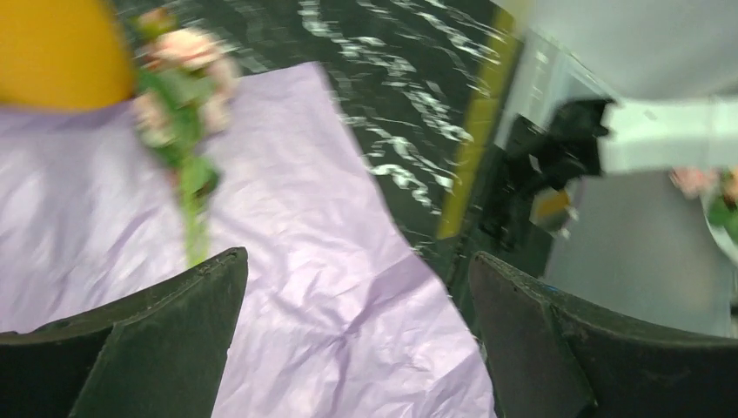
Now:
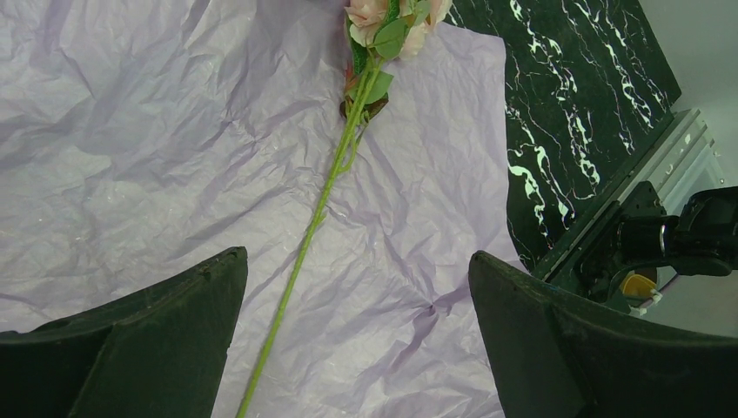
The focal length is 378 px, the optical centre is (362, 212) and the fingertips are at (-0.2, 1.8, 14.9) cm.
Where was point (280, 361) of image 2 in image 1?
out of view
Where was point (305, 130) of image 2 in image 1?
[151, 241]
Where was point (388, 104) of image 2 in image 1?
[228, 175]
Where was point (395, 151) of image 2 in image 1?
[251, 214]
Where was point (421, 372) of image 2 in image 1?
[359, 400]
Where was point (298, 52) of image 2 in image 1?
[114, 175]
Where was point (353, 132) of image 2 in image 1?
[196, 221]
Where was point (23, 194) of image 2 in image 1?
out of view
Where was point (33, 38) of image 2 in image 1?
out of view
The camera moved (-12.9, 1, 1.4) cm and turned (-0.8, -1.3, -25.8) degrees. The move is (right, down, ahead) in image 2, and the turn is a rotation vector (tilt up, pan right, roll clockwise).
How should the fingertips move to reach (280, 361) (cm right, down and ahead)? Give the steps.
Match in image 1: out of view, so can't triangulate
Depth ≈ 31.9 cm
Right of the camera = (x - centre x) × depth / focal length = (280 - 362) × 31.9 / 378 = -6.9 cm
Down from the camera = (y - centre y) × depth / focal length = (361 - 212) × 31.9 / 378 = 12.6 cm
From the fingertips = (right, down, depth) - fingertips = (-6.9, 12.6, 31.9) - (-0.2, 1.8, 14.9) = (-6.7, 10.8, 17.0) cm
Is that point where the fingertips would close? no
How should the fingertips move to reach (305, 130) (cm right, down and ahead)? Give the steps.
Match in image 1: (151, 241)
Lens distortion: small
Without the rotation = (151, 241) rotated by (0.8, 1.3, 25.8) degrees = (171, 144)
Parallax in x = 171 - 305 = -134 px
Pixels from centre = 171 - 362 = -191 px
Depth = (focal length × move right - pixels from centre × move ahead) / parallax = (378 × (-12.9) - (-191) × 1.4) / (-134) = (-4876.2 - (-267.4)) / (-134) = -4608.8 / (-134) = 34.4 cm
Right of the camera = (x - centre x) × depth / focal length = (305 - 362) × 34.4 / 378 = -5.2 cm
Down from the camera = (y - centre y) × depth / focal length = (130 - 212) × 34.4 / 378 = -7.5 cm
From the fingertips = (right, down, depth) - fingertips = (-5.2, -7.5, 34.4) - (-0.2, 1.8, 14.9) = (-5.0, -9.3, 19.5) cm
Is that point where the fingertips would close? no
